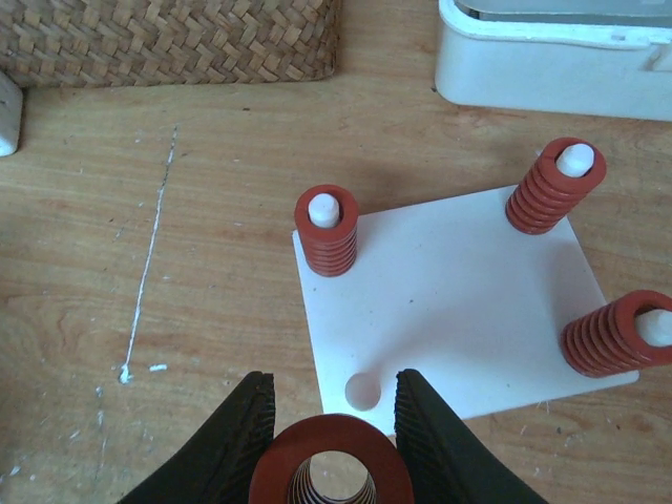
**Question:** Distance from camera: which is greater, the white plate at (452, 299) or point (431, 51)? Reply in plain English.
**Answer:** Of the white plate at (452, 299) and point (431, 51), the one with the larger depth is point (431, 51).

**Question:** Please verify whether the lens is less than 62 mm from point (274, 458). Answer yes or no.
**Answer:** no

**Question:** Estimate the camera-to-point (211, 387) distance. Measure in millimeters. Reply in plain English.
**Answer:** The camera sees point (211, 387) at a depth of 225 mm.

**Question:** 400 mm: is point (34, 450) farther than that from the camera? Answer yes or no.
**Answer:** no

